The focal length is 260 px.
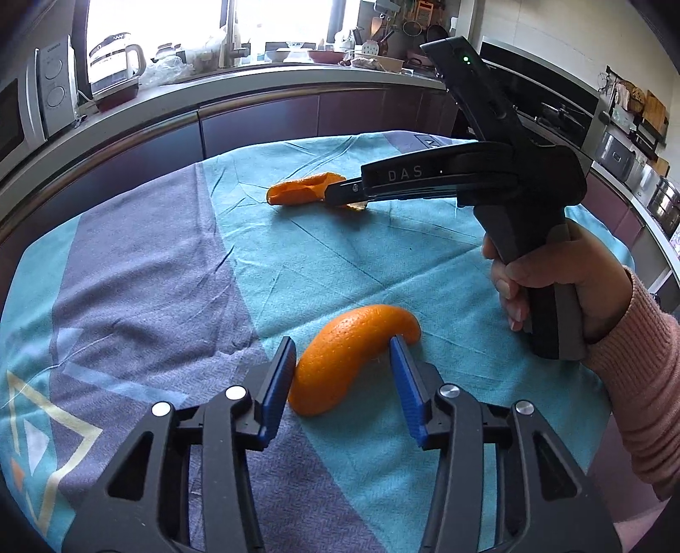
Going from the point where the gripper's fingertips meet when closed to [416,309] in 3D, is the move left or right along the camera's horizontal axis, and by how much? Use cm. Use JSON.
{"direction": "right", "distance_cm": 4.8}

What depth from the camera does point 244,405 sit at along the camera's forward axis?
7.2 centimetres

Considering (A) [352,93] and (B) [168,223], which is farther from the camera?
(A) [352,93]

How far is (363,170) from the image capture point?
0.133m

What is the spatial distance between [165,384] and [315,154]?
277mm

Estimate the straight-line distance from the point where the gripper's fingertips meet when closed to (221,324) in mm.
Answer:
69

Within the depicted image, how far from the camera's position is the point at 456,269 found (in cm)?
19.0

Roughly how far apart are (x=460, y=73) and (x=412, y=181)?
7.0 cm

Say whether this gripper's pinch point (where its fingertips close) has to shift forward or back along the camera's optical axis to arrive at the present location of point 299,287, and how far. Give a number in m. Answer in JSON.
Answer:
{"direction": "forward", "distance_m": 0.033}

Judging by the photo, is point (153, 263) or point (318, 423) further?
point (153, 263)

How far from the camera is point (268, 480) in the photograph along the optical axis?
0.284ft

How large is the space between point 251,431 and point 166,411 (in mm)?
30

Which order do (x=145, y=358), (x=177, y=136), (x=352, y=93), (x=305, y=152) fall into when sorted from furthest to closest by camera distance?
(x=352, y=93) > (x=177, y=136) > (x=305, y=152) > (x=145, y=358)

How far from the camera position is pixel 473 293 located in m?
0.175

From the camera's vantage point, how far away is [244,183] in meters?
0.236

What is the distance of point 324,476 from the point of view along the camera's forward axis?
91mm

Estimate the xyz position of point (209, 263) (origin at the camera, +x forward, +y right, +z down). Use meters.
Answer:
(0.165, -0.091, -0.008)

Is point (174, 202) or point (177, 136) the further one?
point (177, 136)

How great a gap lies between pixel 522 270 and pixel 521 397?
0.263ft

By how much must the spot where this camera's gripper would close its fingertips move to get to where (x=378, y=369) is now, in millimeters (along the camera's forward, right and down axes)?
(1, 20, 15)

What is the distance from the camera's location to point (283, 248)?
0.184 metres

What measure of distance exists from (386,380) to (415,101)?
119.6 centimetres

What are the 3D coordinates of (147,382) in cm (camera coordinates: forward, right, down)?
(10.5, -10.6, 5.8)

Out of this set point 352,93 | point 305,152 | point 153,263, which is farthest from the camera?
point 352,93

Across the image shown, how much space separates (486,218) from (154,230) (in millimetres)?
251

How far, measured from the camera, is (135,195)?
208 millimetres

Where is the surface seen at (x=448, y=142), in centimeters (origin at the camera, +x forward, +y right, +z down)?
(39.5, 19.0, -23.6)
